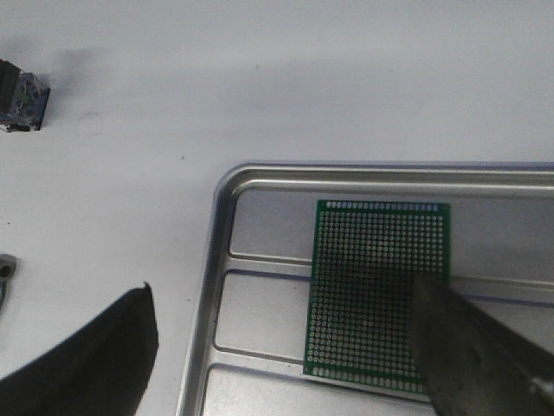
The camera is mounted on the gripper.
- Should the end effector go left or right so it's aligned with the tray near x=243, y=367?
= left
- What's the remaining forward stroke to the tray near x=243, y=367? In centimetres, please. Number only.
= 6.2
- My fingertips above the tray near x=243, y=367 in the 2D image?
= yes
